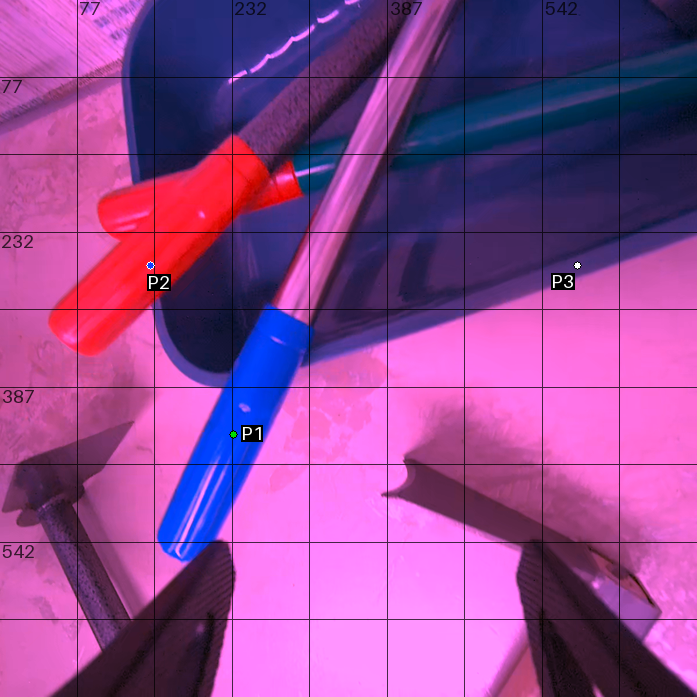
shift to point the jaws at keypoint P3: Right by 77 millimeters, up by 46 millimeters.
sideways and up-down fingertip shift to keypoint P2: Left by 100 millimeters, up by 40 millimeters.
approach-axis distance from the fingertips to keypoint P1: 73 millimeters.
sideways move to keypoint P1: Left by 63 millimeters.
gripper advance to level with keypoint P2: 104 millimeters.
